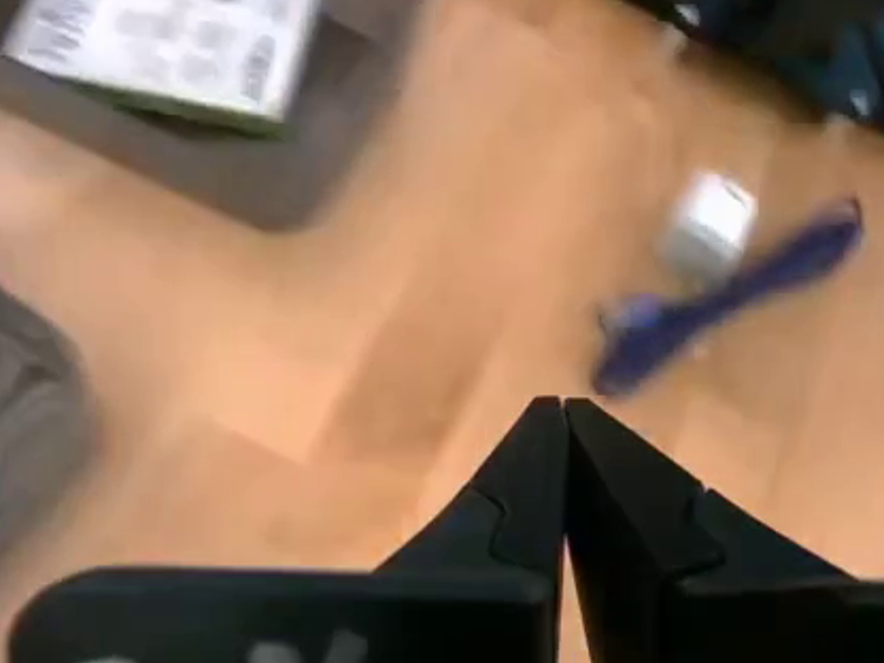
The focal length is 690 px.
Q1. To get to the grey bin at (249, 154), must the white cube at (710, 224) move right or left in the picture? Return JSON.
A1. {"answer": "left"}

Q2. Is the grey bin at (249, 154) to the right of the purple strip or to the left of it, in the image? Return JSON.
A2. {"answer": "left"}

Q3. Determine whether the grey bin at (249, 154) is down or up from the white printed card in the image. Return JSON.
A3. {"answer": "down"}

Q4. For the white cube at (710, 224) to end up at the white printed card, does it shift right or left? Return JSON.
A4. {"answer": "left"}

